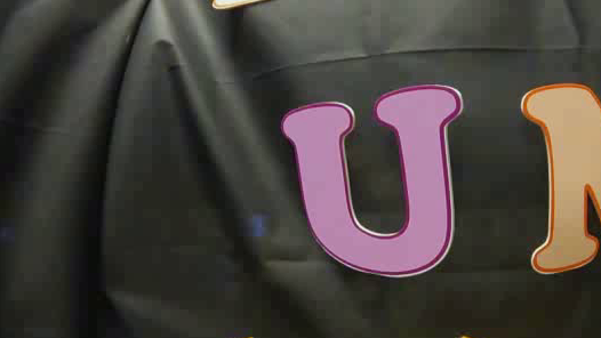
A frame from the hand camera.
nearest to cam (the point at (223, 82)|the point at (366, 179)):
the point at (366, 179)
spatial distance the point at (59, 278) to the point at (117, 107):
353 mm
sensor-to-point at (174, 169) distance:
637 mm
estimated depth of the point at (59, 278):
478 mm
